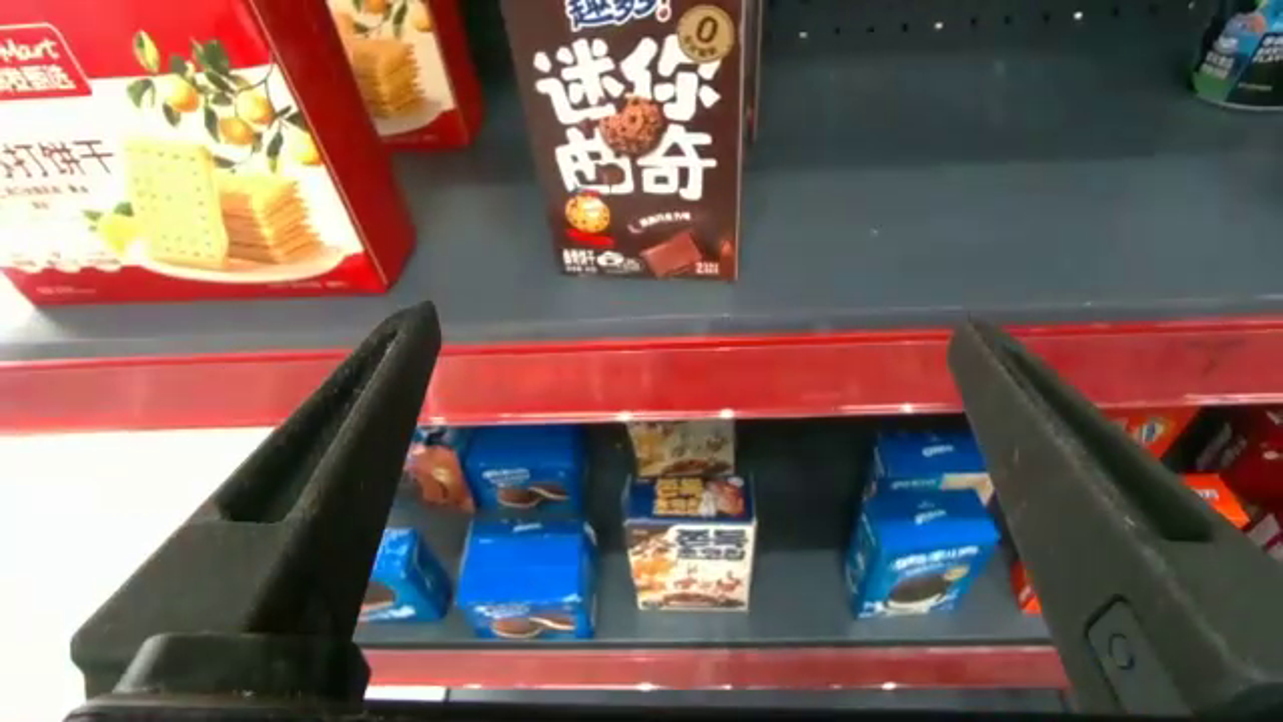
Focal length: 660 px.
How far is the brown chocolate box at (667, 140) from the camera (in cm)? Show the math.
Real size ~ 8.4 cm
Edges: (532, 140), (742, 140)
Size in the image = 742 - 532 = 210 px
Distance from the camera = focal length * real size / size in the image = 660 * 8.4 / 210 = 26.4 cm
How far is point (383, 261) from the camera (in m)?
0.31
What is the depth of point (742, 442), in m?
0.69
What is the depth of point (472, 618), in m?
0.55
